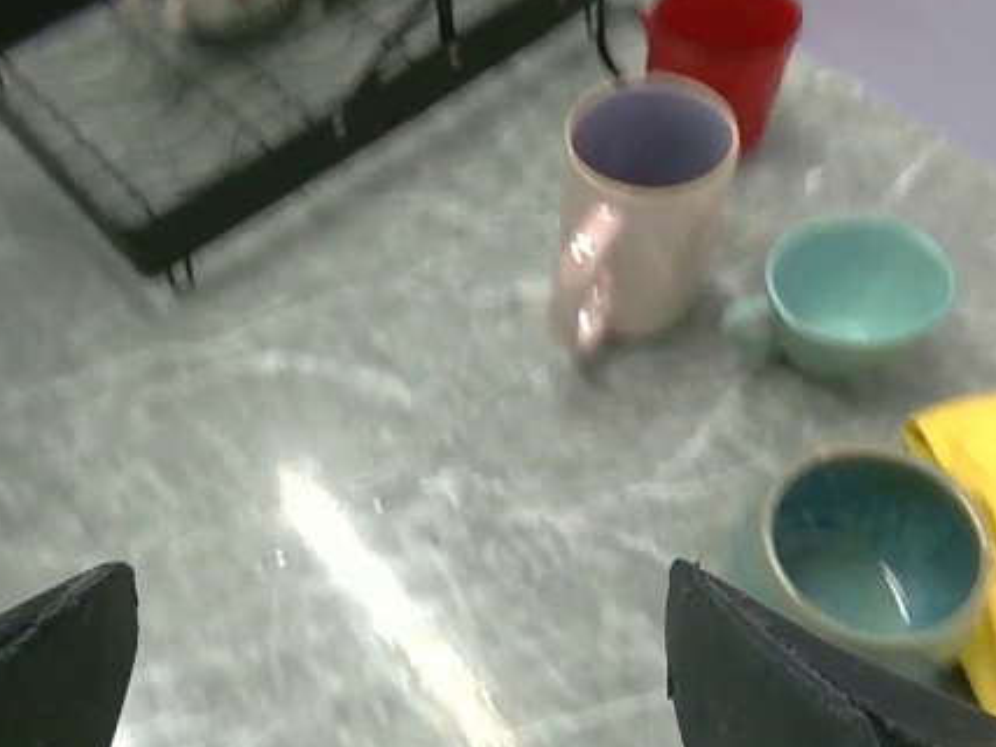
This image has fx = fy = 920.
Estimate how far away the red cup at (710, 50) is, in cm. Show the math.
Physical span ≈ 8.7 cm
Edges: (645, 27), (782, 75)
Span in pixels = √((782 - 645)² + (75 - 27)²) = 145 px
Distance = focal length × physical span / span in pixels = 920 × 8.7 / 145 = 55.2 cm
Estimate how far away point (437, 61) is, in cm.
59.6
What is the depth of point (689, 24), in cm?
58.1
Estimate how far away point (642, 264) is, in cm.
47.9
